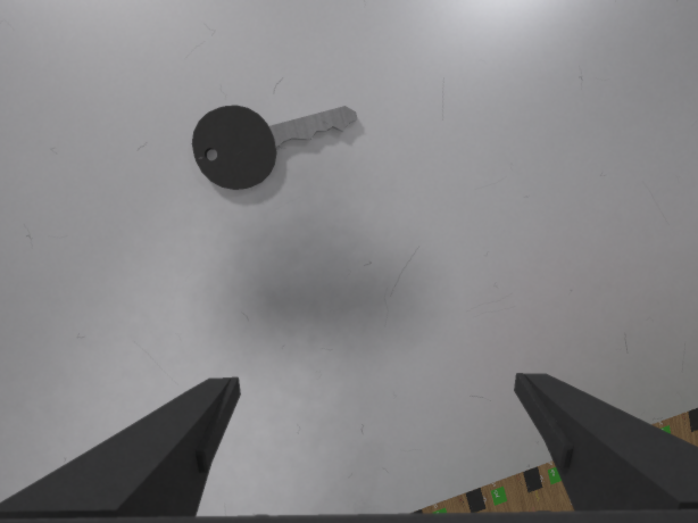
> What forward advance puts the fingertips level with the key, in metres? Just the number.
0.050
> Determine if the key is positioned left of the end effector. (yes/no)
Yes
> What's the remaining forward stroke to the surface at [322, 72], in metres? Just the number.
0.060
